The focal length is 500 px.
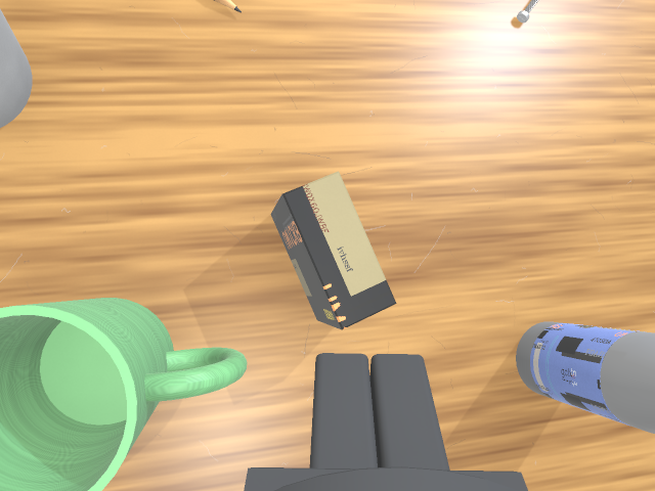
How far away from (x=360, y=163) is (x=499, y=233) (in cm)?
9.9

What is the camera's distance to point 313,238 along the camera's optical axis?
0.22 meters

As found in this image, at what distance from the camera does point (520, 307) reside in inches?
12.28

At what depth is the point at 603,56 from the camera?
33.8cm

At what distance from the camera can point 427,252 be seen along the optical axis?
0.30 meters

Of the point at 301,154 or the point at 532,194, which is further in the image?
the point at 532,194

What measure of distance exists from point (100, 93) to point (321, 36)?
0.13m

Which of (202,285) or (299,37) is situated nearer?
(202,285)

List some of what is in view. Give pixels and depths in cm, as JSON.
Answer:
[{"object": "mug", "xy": [44, 396], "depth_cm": 25.0}, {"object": "box", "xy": [332, 253], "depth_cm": 22.4}, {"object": "bolt", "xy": [525, 13], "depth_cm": 32.1}, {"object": "bottle", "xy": [642, 380], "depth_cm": 21.9}]

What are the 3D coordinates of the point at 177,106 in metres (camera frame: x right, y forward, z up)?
(-0.084, 0.281, 0.078)

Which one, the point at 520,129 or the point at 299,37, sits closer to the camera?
the point at 299,37

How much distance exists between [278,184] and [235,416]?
13.2cm

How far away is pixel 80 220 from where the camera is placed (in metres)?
0.27

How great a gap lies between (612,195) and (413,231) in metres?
0.14

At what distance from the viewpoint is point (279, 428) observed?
10.94 inches

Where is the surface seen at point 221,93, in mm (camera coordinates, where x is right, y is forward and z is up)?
(-61, 287, 87)

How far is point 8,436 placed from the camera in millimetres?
201

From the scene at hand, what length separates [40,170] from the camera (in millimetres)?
265
